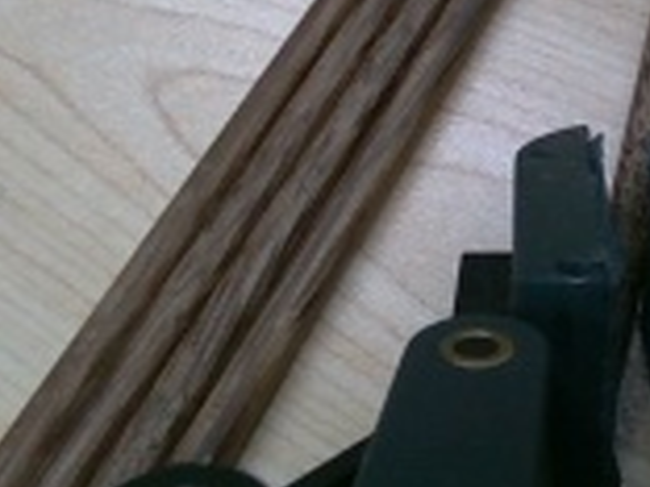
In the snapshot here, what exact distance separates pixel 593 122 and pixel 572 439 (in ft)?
0.158

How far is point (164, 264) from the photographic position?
126 mm

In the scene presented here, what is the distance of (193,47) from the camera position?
0.138 m

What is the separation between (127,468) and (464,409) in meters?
0.066

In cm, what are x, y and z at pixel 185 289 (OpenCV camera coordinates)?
(-1.7, 0.6, 12.4)

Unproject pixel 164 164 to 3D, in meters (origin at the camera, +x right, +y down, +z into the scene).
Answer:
(-0.021, -0.011, 0.135)

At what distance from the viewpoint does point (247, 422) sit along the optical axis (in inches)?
4.69

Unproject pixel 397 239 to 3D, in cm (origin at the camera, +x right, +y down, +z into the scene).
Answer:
(1.0, -0.1, 12.1)

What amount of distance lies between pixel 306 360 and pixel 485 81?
44 mm

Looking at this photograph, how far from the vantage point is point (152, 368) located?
12.3 cm

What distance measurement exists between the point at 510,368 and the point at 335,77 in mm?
67

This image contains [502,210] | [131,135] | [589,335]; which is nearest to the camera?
[589,335]

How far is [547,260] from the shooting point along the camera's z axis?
0.076m

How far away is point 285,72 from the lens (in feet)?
0.419

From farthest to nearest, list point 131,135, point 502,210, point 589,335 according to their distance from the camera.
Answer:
point 131,135
point 502,210
point 589,335

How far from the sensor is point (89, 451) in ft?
0.402

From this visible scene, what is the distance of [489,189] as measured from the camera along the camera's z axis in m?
0.118

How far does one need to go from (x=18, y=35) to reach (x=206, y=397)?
6.6 cm

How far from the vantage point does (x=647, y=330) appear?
0.284 feet

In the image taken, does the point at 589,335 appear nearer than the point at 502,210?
Yes

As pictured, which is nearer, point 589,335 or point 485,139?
point 589,335
